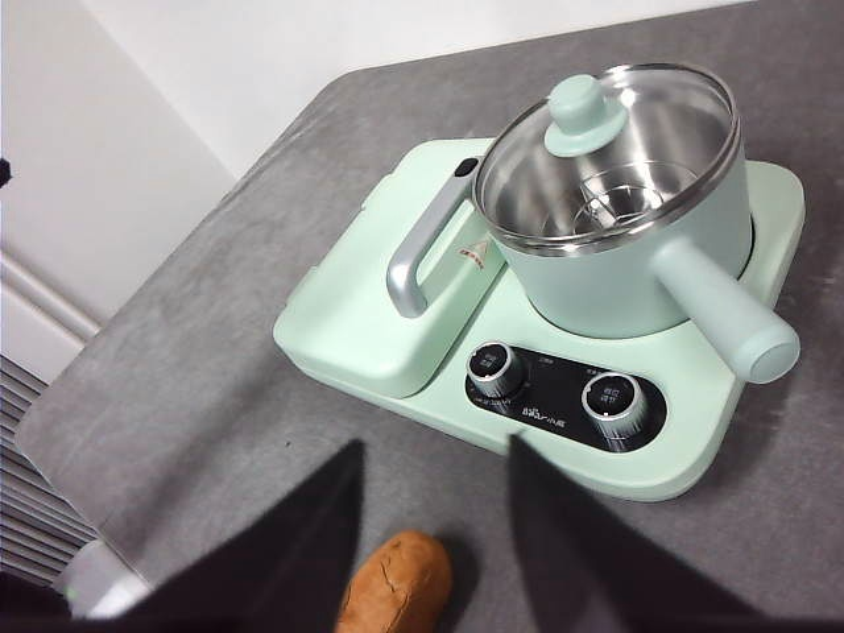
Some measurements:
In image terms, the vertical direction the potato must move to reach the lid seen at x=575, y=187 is up.
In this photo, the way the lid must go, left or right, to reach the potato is left.
